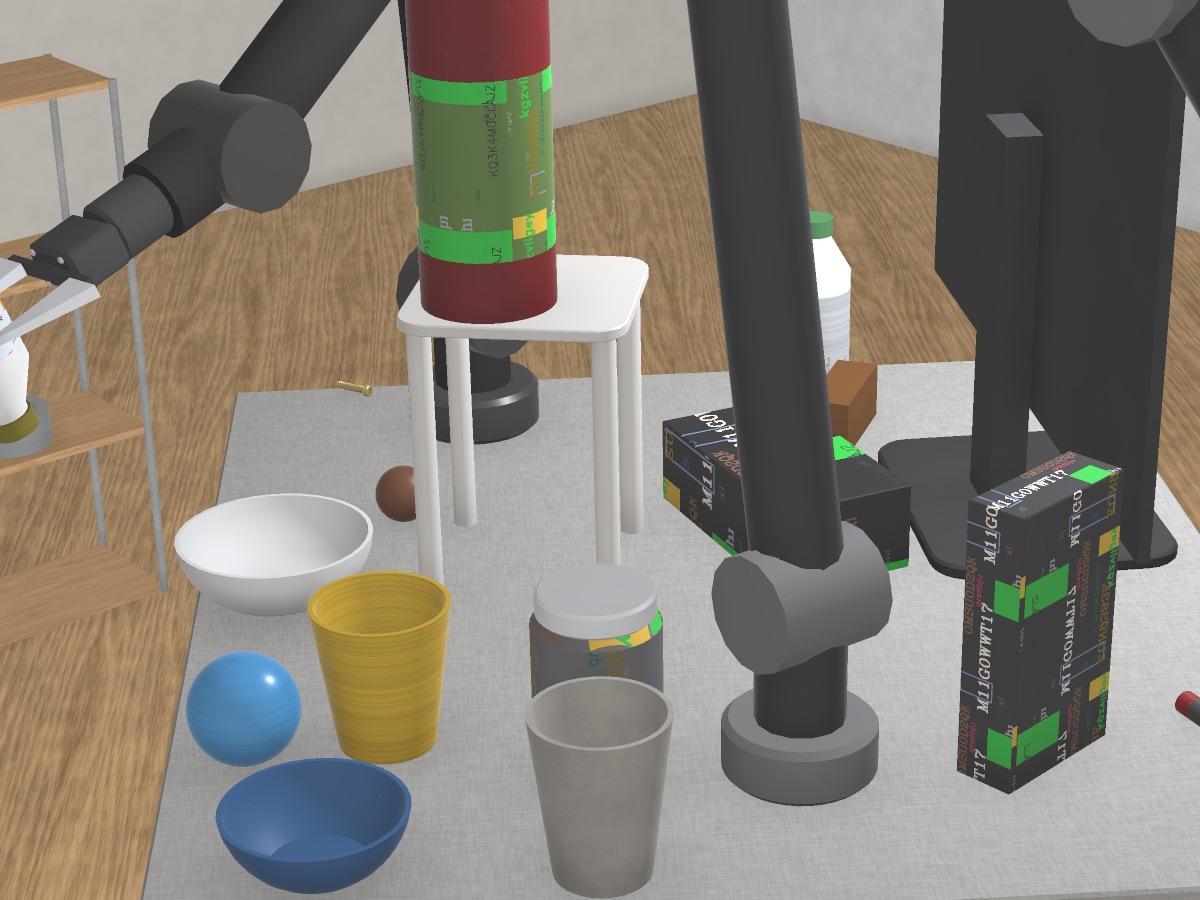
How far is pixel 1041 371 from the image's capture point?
164.4cm

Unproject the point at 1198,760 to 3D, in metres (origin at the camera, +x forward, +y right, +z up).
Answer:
(1.413, 0.346, -0.179)

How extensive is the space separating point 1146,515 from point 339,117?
153.55 inches

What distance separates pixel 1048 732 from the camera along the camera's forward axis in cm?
139.4

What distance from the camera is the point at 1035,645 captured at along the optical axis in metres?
1.357

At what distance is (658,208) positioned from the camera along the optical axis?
16.438 ft

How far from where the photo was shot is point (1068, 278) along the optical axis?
1566 millimetres

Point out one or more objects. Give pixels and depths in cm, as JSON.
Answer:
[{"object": "ball", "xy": [243, 709], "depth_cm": 139.1}, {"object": "monitor", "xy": [1051, 262], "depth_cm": 160.3}]

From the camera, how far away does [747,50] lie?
1265mm

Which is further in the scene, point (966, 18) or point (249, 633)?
point (966, 18)

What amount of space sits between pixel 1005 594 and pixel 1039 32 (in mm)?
442

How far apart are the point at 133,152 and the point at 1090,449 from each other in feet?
11.845

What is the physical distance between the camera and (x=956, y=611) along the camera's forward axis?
5.216 ft

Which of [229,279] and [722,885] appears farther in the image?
[229,279]

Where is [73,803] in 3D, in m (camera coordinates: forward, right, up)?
(2.940, -0.632, -0.425)

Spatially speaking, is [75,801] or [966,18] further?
[75,801]

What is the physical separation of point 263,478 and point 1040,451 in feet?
1.879

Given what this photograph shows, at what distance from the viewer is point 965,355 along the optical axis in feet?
13.856
